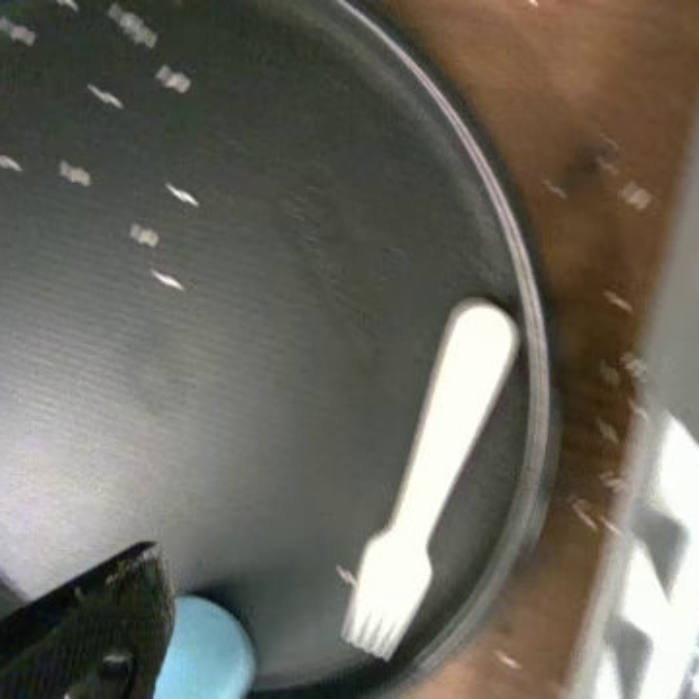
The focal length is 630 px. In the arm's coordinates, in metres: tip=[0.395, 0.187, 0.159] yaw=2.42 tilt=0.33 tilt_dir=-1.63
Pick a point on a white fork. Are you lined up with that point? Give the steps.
White fork: at (480, 331)
Going straight down, the gripper lands at: (524, 372)
Gap right in the image: about -0.017 m
Gap up in the image: about 0.016 m
Image right, in the arm's axes = (cos(yaw), sin(yaw)) = (cos(2.42), sin(2.42)) = (-0.751, 0.661)
Image up, in the arm's axes = (-sin(yaw), cos(yaw)) = (-0.661, -0.751)
Move = gap right * image right + gap up * image up = -0.017 * (-0.751, 0.661) + 0.016 * (-0.661, -0.751) = (0.002, -0.023) m
Target = tip + move = (0.395, 0.187) + (0.002, -0.023) = (0.397, 0.164) m
Length of the move = sqrt(0.002^2 + (-0.023)^2) = 0.023 m
Lined up (within 0.02 m)? 0.023 >= 0.02, so no
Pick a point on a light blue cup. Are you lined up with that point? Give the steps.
Light blue cup: at (208, 661)
Going straight down, the gripper lands at: (524, 372)
Gap right in the image: about -0.141 m
Gap up in the image: about -0.143 m
Image right, in the arm's axes = (cos(yaw), sin(yaw)) = (cos(2.42), sin(2.42)) = (-0.751, 0.661)
Image up, in the arm's axes = (-sin(yaw), cos(yaw)) = (-0.661, -0.751)
Move = gap right * image right + gap up * image up = -0.141 * (-0.751, 0.661) + (-0.143) * (-0.661, -0.751) = (0.200, 0.014) m
Target = tip + move = (0.395, 0.187) + (0.200, 0.014) = (0.595, 0.201) m
Length of the move = sqrt(0.200^2 + 0.014^2) = 0.200 m
Lined up (within 0.02 m)? 0.200 >= 0.02, so no
